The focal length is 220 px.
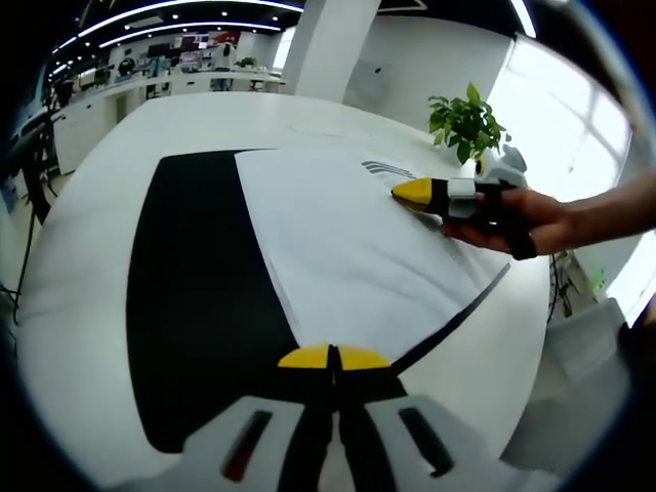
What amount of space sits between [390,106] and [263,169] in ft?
10.302

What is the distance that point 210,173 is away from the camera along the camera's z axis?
0.710 ft

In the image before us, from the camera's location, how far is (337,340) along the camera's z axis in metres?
0.127

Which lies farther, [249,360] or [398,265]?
[398,265]

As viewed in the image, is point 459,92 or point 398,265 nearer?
point 398,265

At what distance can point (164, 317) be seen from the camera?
0.101 meters

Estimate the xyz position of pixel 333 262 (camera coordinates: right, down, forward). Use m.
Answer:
(0.002, 0.013, 0.172)

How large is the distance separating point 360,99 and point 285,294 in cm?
367.4

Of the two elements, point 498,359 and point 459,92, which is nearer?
point 498,359

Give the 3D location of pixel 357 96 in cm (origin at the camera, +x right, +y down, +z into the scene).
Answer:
(43.4, -243.0, 289.7)

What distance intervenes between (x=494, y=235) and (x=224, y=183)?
31.0 cm

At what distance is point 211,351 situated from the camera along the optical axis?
0.330 feet

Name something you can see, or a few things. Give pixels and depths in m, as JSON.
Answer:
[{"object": "black cover", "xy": [196, 306], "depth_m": 0.115}]

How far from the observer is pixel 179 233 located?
148 millimetres

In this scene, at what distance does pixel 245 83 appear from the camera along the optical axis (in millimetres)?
3447

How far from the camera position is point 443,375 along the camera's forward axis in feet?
0.417

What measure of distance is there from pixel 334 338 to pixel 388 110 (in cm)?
329.2

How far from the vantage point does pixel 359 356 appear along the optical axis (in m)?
0.095
